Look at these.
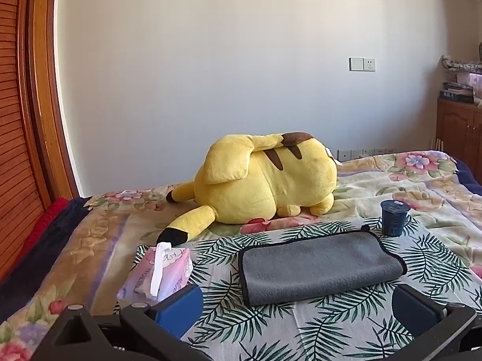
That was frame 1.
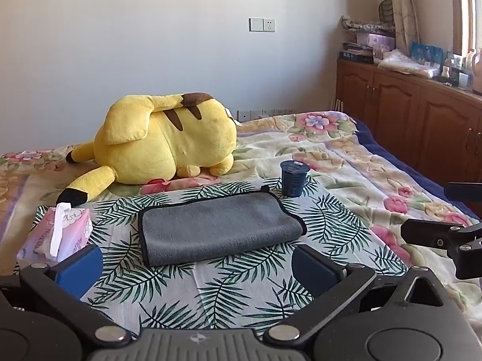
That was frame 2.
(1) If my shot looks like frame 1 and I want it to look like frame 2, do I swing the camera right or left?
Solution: Right
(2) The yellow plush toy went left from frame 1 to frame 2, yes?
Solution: Yes
